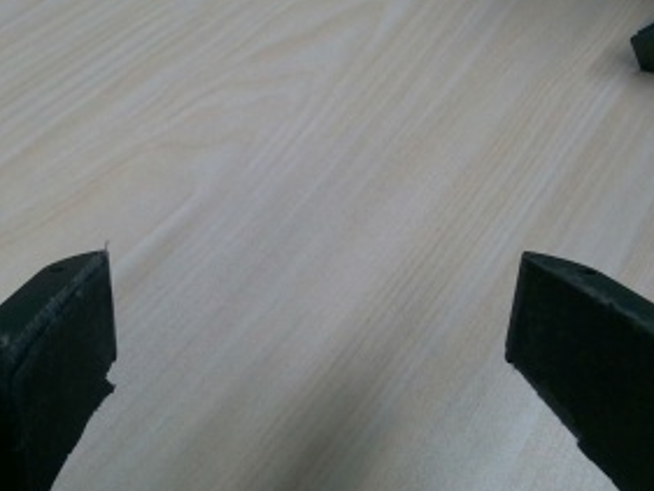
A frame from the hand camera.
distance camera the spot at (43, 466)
7 cm.
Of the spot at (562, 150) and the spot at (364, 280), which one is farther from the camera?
The spot at (562, 150).
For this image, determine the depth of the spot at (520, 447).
14 cm.
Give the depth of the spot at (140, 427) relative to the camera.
13 cm.
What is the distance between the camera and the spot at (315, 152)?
18 cm.
